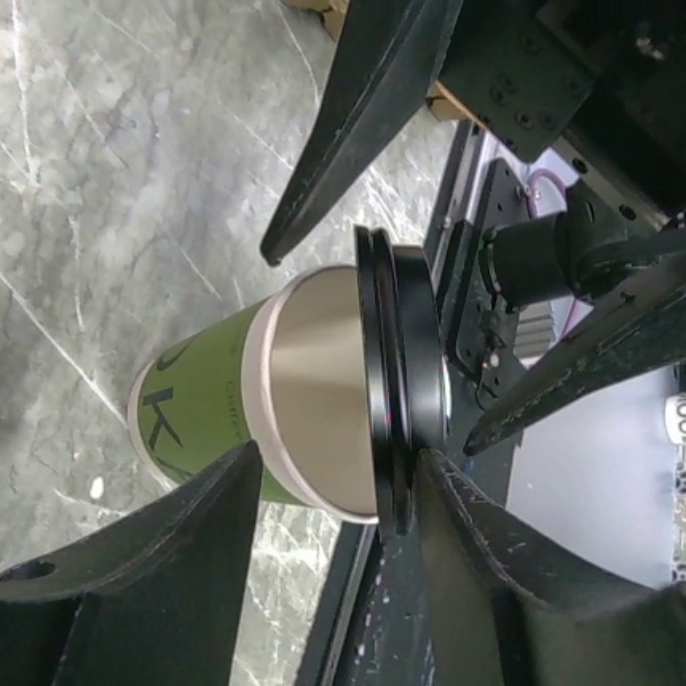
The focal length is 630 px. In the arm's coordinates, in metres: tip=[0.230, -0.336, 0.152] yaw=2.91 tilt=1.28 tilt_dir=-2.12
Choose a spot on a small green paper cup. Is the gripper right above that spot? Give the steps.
Small green paper cup: at (273, 375)
Going straight down, the gripper lands at: (336, 461)
Error right in the picture ~ 0.001 m
Error up in the picture ~ 0.027 m
Picture right, in the arm's axes = (cos(yaw), sin(yaw)) = (cos(2.91), sin(2.91)) = (-0.973, 0.230)
Picture up, in the arm's axes = (-sin(yaw), cos(yaw)) = (-0.230, -0.973)
Move = error right * picture right + error up * picture up = 0.001 * (-0.973, 0.230) + 0.027 * (-0.230, -0.973) = (-0.007, -0.026) m
Goal = tip + move = (0.230, -0.336) + (-0.007, -0.026) = (0.223, -0.362) m
Distance to move = sqrt((-0.007)**2 + (-0.026)**2) = 0.027 m
Lined up (within 0.02 m)? 0.027 >= 0.02, so no
